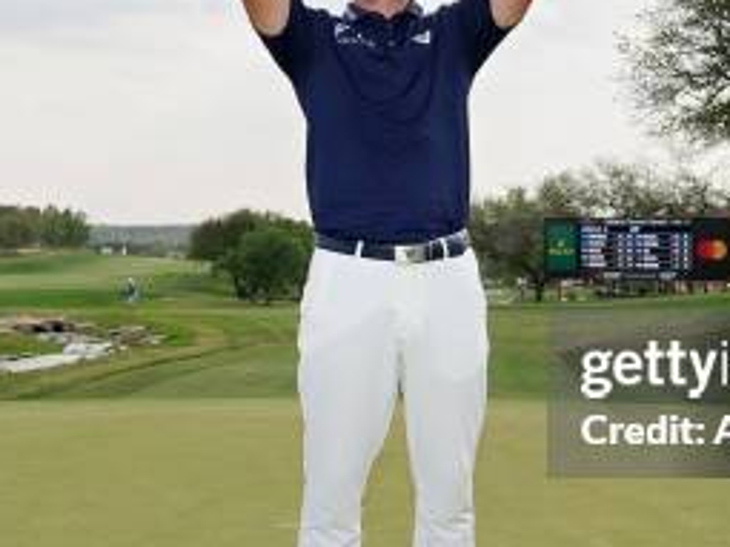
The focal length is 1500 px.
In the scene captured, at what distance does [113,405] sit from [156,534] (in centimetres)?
1231

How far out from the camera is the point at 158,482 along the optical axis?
10.2 metres

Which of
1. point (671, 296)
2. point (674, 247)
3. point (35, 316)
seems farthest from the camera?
point (671, 296)

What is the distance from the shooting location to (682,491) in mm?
9771

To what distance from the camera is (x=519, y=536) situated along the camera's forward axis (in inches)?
319

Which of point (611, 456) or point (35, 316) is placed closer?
point (611, 456)

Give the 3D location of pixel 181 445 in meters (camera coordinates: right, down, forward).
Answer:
(-1.51, 1.41, 12.48)

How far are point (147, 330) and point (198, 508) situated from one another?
4099 centimetres

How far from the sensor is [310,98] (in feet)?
18.3

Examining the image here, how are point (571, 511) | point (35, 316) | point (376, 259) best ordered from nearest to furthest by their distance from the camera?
point (376, 259), point (571, 511), point (35, 316)

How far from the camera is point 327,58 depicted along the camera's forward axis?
556 cm

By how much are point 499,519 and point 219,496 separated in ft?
6.21

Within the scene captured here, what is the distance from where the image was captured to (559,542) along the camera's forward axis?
25.8 feet

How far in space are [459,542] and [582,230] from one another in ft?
83.7

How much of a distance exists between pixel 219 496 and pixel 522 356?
28.3 metres

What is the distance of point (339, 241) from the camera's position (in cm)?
541

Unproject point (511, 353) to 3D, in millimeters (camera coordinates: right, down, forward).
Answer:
(3687, 2013, 37909)

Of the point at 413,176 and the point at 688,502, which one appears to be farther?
the point at 688,502

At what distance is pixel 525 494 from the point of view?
31.8 feet

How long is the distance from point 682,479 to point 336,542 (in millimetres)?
5297

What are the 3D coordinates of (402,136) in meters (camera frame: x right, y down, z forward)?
(0.14, -0.50, 5.44)

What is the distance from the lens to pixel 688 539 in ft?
26.1
